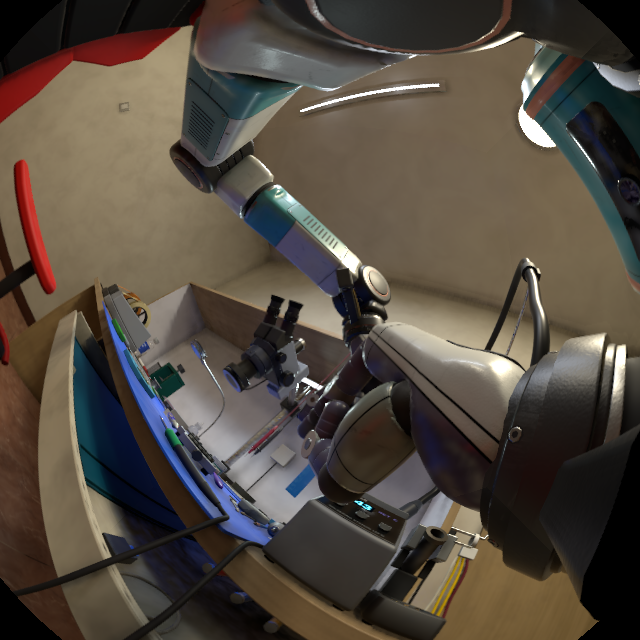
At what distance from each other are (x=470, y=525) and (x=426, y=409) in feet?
2.805

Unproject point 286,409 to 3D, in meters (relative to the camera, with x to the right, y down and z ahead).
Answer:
(-0.126, 0.336, 0.882)

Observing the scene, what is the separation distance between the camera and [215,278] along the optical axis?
224.2cm

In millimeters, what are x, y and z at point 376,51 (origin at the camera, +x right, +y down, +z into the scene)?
(26, -126, 64)

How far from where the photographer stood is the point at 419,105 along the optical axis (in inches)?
42.06

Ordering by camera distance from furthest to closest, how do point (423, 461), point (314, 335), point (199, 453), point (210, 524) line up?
point (314, 335)
point (199, 453)
point (210, 524)
point (423, 461)

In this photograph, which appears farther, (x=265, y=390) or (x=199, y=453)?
(x=265, y=390)

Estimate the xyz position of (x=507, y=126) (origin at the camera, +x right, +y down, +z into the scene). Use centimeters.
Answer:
(108.6, -112.1, 81.7)

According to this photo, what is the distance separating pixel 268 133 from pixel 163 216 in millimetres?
1242

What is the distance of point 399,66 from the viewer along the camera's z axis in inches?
37.41

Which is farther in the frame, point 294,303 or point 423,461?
point 294,303

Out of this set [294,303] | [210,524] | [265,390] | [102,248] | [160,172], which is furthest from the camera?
[160,172]

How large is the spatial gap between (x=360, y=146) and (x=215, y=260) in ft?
5.352

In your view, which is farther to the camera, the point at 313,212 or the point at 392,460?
the point at 313,212

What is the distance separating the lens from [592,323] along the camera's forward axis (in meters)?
0.941

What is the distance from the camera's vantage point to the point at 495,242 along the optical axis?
1.255m

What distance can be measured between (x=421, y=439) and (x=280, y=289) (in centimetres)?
202.4

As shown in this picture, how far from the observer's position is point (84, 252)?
1.193m

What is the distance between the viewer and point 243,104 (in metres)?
0.111

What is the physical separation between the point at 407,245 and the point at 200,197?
1806mm

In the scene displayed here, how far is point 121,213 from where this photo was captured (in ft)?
4.421

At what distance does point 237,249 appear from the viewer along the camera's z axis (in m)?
2.348

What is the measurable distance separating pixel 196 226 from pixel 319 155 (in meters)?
1.230
